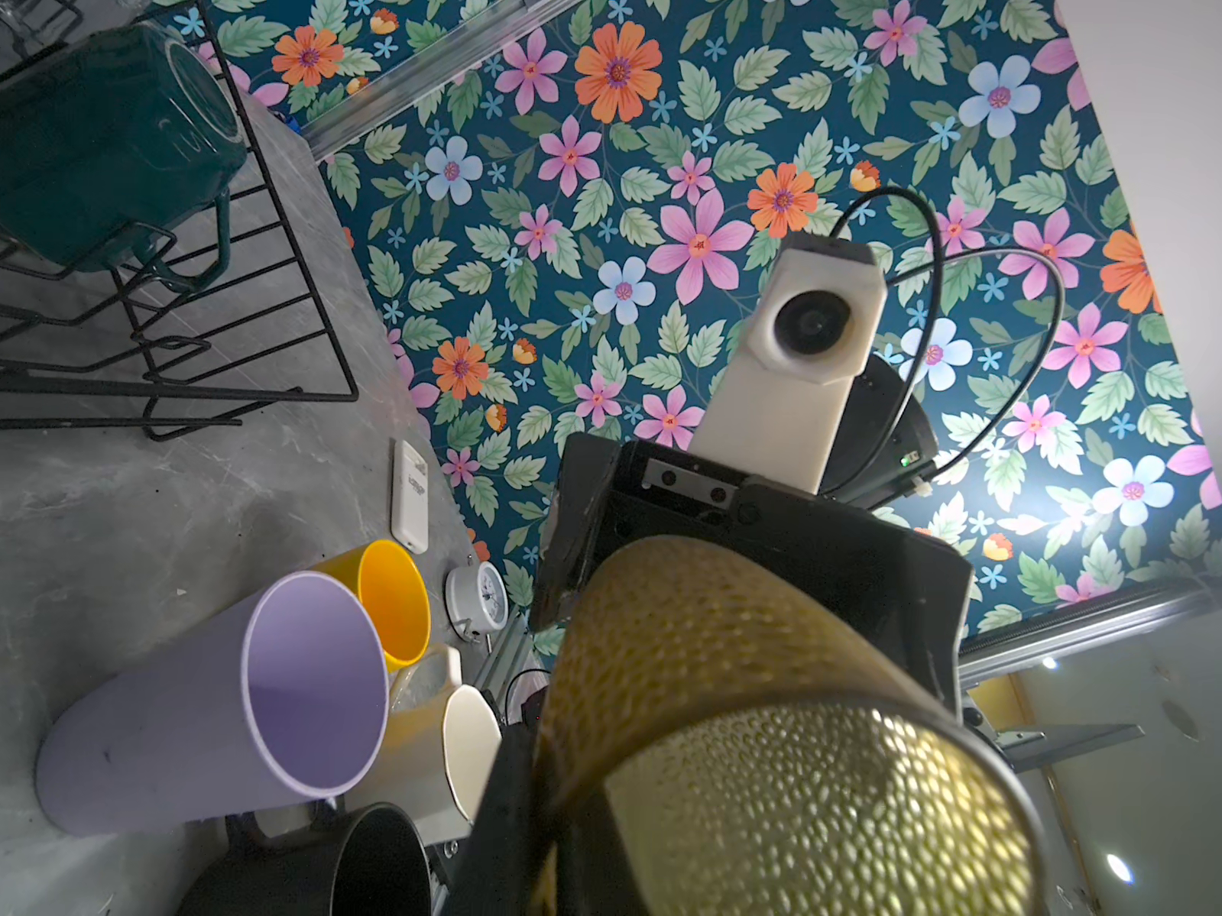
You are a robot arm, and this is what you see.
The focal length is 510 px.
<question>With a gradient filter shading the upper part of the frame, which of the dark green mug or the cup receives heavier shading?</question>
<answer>the dark green mug</answer>
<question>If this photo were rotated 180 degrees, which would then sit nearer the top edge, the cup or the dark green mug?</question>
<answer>the cup</answer>
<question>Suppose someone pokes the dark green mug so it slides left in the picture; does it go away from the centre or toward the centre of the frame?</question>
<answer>away from the centre</answer>
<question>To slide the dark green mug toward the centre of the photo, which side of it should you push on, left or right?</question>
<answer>left</answer>
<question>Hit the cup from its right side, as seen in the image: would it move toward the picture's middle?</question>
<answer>no</answer>
